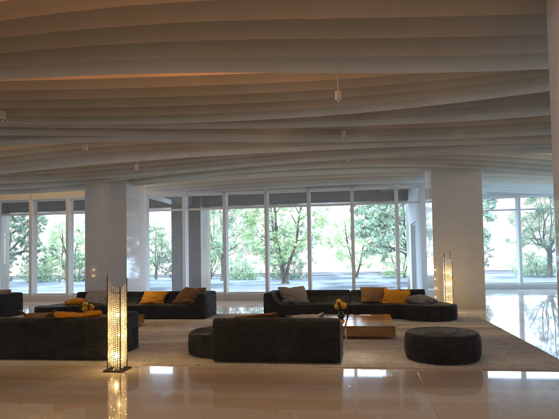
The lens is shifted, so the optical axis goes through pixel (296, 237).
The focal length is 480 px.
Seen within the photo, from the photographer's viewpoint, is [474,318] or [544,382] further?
[474,318]

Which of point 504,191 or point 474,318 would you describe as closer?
point 474,318

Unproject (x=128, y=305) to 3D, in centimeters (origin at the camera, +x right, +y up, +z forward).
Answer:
(-384, -155, 1109)

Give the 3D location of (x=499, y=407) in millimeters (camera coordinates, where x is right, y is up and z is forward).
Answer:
(1813, -1523, 4324)

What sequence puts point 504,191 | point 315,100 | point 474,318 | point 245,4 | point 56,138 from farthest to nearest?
point 504,191 > point 474,318 > point 56,138 > point 315,100 > point 245,4

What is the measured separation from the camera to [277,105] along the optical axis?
287 inches

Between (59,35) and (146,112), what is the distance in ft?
7.37

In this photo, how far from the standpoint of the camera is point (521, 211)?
60.3ft

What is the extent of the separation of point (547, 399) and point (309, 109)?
4.95 m

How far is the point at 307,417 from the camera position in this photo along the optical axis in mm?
4166

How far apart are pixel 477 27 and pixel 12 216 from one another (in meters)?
16.9

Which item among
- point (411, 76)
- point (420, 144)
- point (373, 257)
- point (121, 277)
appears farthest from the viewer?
point (373, 257)

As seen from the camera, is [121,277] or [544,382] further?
[121,277]

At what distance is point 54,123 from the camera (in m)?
7.53

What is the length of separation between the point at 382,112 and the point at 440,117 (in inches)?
36.3

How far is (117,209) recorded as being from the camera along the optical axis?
13637mm

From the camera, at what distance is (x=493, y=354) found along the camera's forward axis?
6.50 metres

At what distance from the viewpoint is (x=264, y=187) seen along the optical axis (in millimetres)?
15108

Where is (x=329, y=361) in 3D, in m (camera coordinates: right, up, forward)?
(0.42, -1.56, 6.10)

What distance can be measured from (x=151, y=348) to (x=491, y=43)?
6.15 m

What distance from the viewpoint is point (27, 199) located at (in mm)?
16826

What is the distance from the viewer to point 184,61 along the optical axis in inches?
218

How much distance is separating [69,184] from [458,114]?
1080 centimetres
